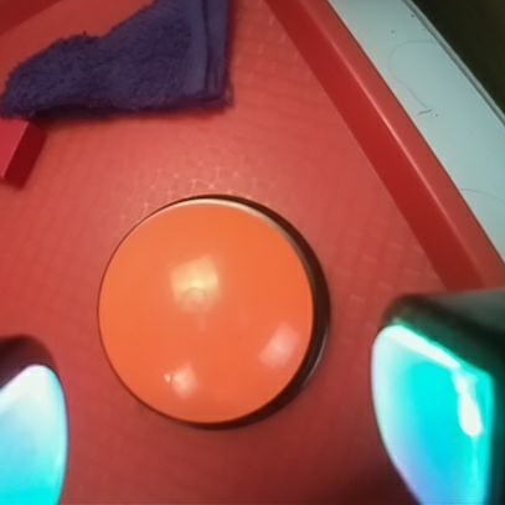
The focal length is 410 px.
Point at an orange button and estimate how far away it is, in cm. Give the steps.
Pixel: (211, 309)
Endpoints: (213, 197), (213, 423)
Size in pixels = 423 - 197 = 226 px
Actual size ≈ 7.3 cm
Distance from the camera = focal length × actual size / size in pixels = 410 × 7.3 / 226 = 13.2 cm
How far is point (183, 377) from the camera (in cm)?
12.9
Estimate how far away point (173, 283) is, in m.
0.137
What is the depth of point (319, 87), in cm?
17.9
